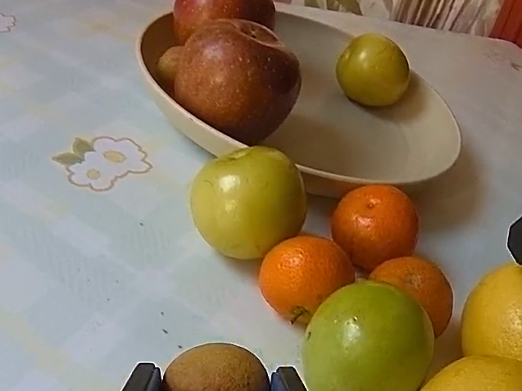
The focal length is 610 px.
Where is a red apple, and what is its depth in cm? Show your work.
Position in the image: (239, 80)
Opposite edges: (185, 44), (291, 108)
Apparent span = √((291 − 185)² + (108 − 44)²) = 124 px
Real span ≈ 6.0 cm
Depth = focal length × real span ÷ apparent span = 610 × 6.0 ÷ 124 = 29.5 cm
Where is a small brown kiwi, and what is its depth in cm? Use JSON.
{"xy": [216, 388], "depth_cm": 14.2}
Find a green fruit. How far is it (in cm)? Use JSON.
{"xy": [367, 347], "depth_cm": 19.2}
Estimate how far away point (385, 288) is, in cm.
20.4
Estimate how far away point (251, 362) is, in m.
0.15
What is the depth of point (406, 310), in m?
0.20
